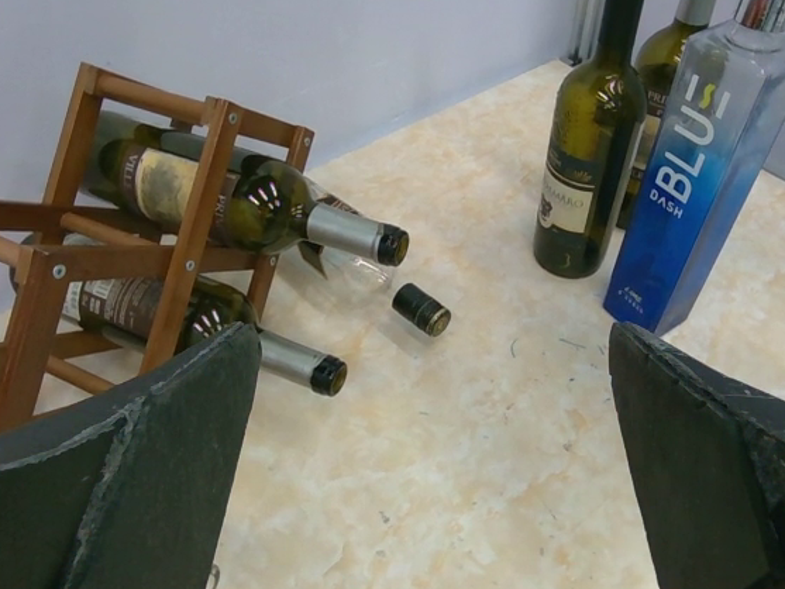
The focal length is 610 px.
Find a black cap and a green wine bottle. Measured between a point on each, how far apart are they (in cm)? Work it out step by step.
Black cap: pixel (415, 303), depth ≈ 53.4 cm
Green wine bottle: pixel (660, 55), depth ≈ 53.2 cm
Gap in the image plane ≈ 30.6 cm
Depth gap = 53.4 − 53.2 = 0.2 cm
Straight-line distance = √(gap in the image plane² + depth gap²) = √(30.6² + 0.2²) = 30.6 cm
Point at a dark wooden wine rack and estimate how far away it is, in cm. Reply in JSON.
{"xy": [33, 352], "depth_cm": 31.8}
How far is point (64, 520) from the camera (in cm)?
7.1
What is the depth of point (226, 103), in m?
0.401
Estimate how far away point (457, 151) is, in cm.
75.9
